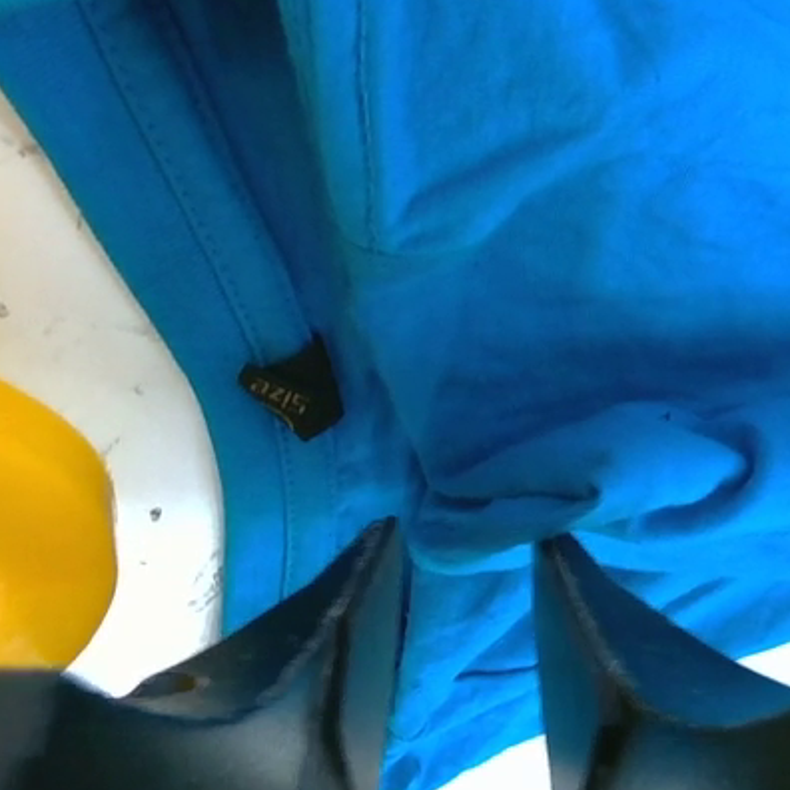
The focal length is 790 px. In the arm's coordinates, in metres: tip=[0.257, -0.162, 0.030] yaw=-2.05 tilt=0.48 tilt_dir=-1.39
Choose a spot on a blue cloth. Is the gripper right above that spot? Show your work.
Blue cloth: pixel (719, 260)
Where the gripper would land: (459, 534)
Offset right in the image ≈ 0.056 m
Offset up in the image ≈ 0.044 m
Image right, in the arm's axes = (cos(yaw), sin(yaw)) = (cos(-2.05), sin(-2.05)) = (-0.461, -0.887)
Image up, in the arm's axes = (-sin(yaw), cos(yaw)) = (0.887, -0.461)
Move = offset right × image right + offset up × image up = 0.056 × (-0.461, -0.887) + 0.044 × (0.887, -0.461) = (0.013, -0.070) m
Target = tip + move = (0.257, -0.162) + (0.013, -0.070) = (0.270, -0.232) m
Distance to move = √(0.013² + (-0.070)²) = 0.071 m
Lined up (within 0.02 m)? 0.071 ≥ 0.02, so no
